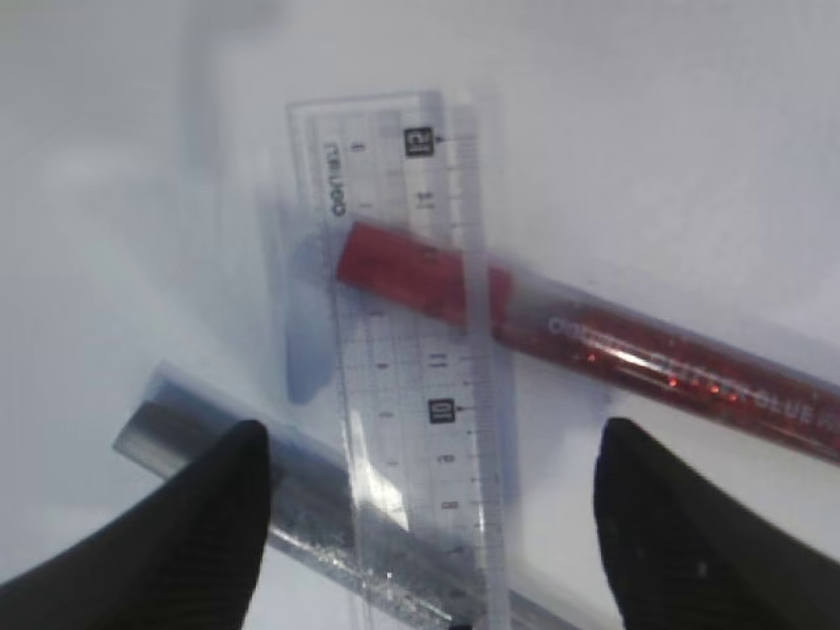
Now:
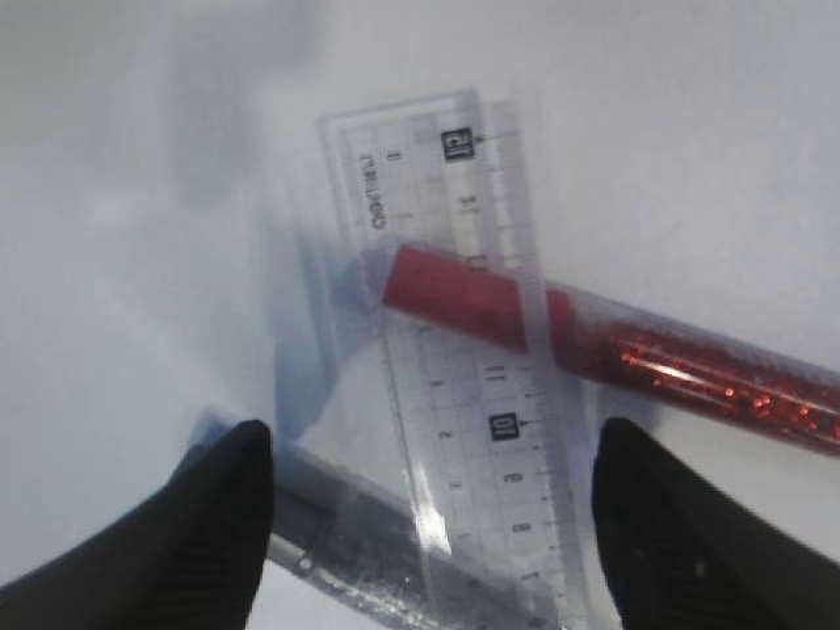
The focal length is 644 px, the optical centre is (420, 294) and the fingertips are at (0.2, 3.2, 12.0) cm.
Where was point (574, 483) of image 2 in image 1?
[506, 465]
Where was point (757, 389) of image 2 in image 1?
[705, 376]
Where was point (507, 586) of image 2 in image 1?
[434, 558]
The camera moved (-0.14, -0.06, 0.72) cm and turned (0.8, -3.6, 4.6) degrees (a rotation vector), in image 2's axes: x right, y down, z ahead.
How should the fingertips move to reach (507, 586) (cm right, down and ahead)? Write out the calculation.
Same point in image 1: (434, 558)
Lens distortion: small, but the point shifts too little to triangulate reliably
Estimated depth ≈ 12.9 cm
Right of the camera = (x − centre x) × depth / focal length = (507 − 420) × 12.9 / 644 = 1.7 cm
Down from the camera = (y − centre y) × depth / focal length = (586 − 294) × 12.9 / 644 = 5.8 cm
Offset = (right, down, depth) − fingertips = (1.7, 5.8, 12.9) − (0.2, 3.2, 12.0) = (1.5, 2.6, 0.9) cm
Would closing now pinch that exact spot? no
